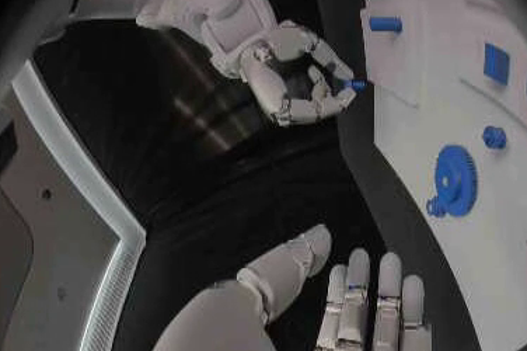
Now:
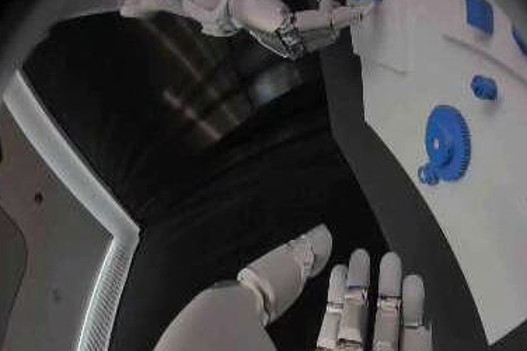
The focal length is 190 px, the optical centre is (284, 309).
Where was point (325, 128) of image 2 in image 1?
[333, 144]
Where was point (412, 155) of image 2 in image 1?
[421, 187]
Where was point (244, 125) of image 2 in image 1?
[253, 138]
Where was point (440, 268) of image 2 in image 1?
[443, 294]
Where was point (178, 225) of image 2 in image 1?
[185, 231]
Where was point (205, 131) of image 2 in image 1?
[215, 141]
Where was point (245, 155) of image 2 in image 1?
[254, 166]
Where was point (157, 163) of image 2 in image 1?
[166, 169]
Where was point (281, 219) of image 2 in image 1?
[288, 233]
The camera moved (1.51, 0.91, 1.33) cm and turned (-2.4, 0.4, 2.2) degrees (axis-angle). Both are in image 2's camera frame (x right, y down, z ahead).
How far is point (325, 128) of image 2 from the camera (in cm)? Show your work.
In image 1: (333, 144)
Lens distortion: too large to triangulate
Depth ≈ 92.5 cm
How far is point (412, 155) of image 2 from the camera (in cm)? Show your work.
In image 1: (421, 187)
Lens distortion: too large to triangulate
Depth ≈ 18.8 cm
